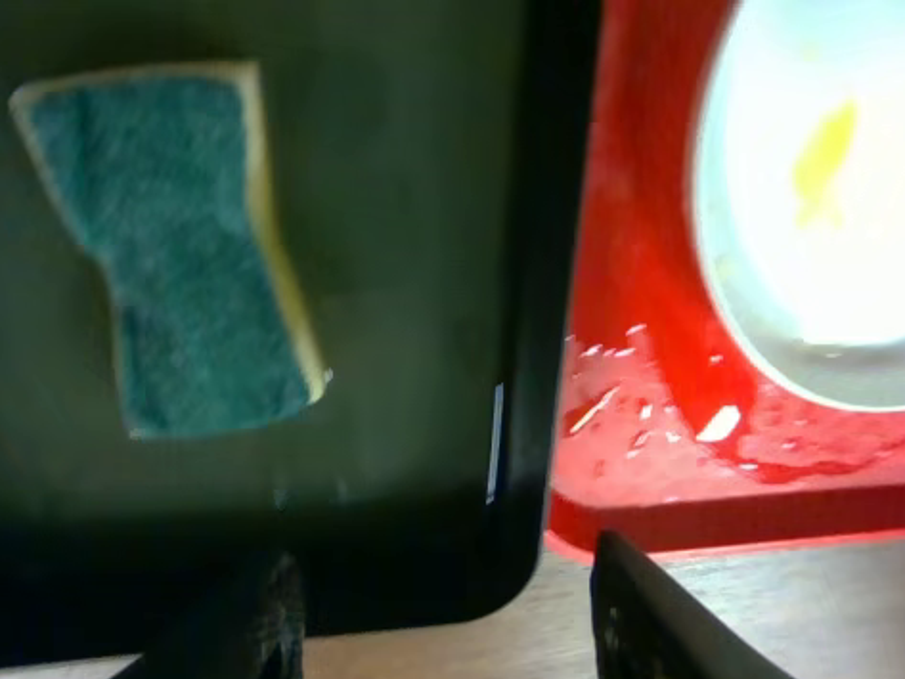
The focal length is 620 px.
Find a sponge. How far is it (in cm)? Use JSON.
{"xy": [142, 134], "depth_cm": 14.1}
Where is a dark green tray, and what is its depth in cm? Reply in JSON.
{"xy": [33, 563], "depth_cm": 20.4}
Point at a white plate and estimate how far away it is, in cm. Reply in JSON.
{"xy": [879, 146], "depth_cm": 20.3}
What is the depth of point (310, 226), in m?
0.181
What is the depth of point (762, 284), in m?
0.213
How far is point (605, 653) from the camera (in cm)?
8.6
